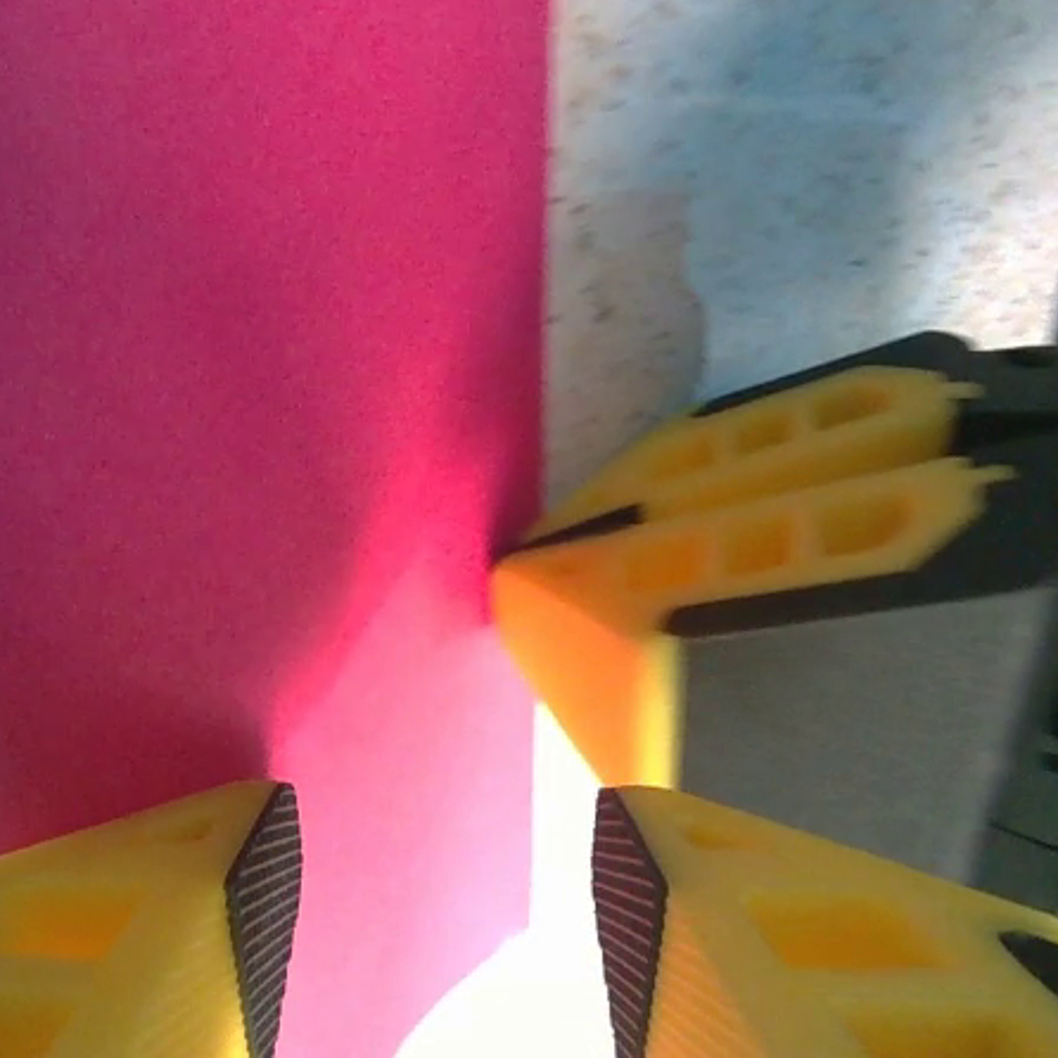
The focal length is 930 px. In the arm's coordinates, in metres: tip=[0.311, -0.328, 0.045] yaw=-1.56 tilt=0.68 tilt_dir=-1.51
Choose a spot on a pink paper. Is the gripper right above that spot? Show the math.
Pink paper: at (119, 238)
Where the gripper would land: (299, 686)
Gap right in the image ≈ -0.014 m
Gap up in the image ≈ 0.056 m
Image right, in the arm's axes = (cos(yaw), sin(yaw)) = (cos(-1.56), sin(-1.56)) = (0.011, -1.000)
Image up, in the arm's axes = (-sin(yaw), cos(yaw)) = (1.000, 0.011)
Move = gap right × image right + gap up × image up = -0.014 × (0.011, -1.000) + 0.056 × (1.000, 0.011) = (0.056, 0.015) m
New position = tip + move = (0.311, -0.328) + (0.056, 0.015) = (0.367, -0.313) m
Length of the move = √(0.056² + 0.015²) = 0.058 m
Lined up (within 0.02 m)? 0.058 ≥ 0.02, so no
